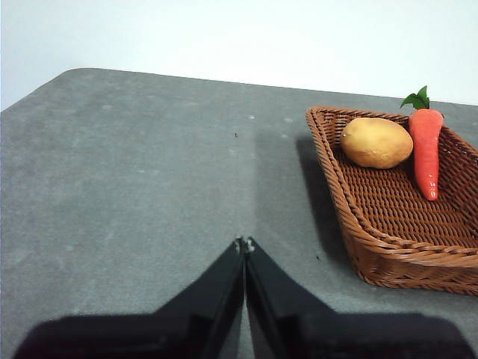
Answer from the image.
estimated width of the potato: 86 mm
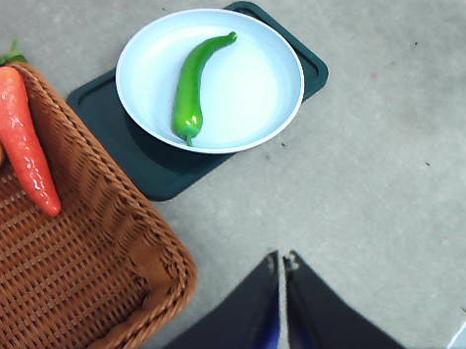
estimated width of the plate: 200 mm
